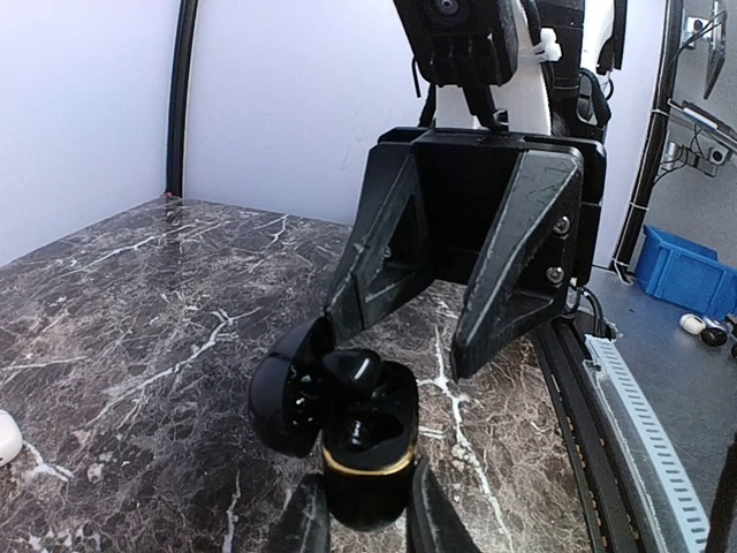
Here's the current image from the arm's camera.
- How far into the scene is pixel <541, 138>, counting from the camera?
- about 144 millimeters
- Give the depth of pixel <487, 536> relative to the camera.
- about 203 millimeters
- What's the depth of pixel <137, 25> in this frame?
- about 570 millimeters
- When you look at this photo, can you tell me which of the two, pixel <167, 157> or pixel <88, 48>, is positioned farther away from the camera that took it?
- pixel <167, 157>
- Pixel <175, 477> or pixel <539, 425>: which one is farther away from the camera?
- pixel <539, 425>
- Give the 3D distance separating pixel <175, 477> and pixel <137, 25>.
- about 773 millimeters
- Based on this photo, what's the distance between pixel <541, 138> and pixel <487, 536>?
- about 227 millimeters
